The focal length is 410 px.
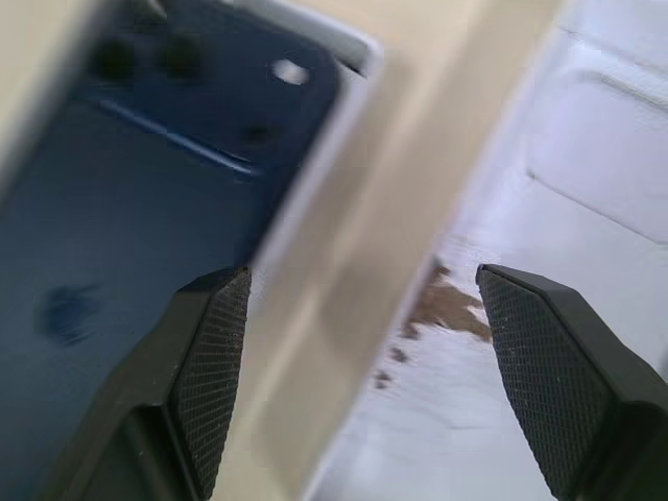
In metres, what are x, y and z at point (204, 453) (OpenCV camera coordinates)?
(-0.020, 0.033, 0.067)

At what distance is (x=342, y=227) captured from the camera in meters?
0.13

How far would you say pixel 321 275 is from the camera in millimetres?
131

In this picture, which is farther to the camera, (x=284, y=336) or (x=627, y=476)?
(x=284, y=336)

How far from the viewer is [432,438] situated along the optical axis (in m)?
0.13

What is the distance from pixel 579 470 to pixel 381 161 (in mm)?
96

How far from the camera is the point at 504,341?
90mm

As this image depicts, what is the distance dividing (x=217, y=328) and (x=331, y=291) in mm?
59

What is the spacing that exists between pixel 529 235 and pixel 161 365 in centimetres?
12.3

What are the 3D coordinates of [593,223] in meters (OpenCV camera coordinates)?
(0.091, -0.009, 0.140)

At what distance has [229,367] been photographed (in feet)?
0.27

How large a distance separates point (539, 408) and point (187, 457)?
0.06m

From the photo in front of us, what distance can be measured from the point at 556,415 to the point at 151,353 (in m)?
0.07

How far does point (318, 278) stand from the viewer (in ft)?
0.43

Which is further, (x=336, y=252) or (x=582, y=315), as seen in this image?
(x=336, y=252)

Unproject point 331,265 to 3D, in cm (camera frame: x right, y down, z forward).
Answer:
(0.1, 0.5, 13.1)

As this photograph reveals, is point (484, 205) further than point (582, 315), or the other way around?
point (484, 205)

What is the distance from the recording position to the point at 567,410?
68 millimetres

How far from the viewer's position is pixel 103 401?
5.8cm

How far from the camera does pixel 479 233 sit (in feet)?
0.45

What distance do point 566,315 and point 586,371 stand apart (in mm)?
11

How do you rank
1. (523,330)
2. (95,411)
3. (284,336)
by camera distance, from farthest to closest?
1. (284,336)
2. (523,330)
3. (95,411)

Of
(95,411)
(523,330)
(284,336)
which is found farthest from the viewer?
(284,336)
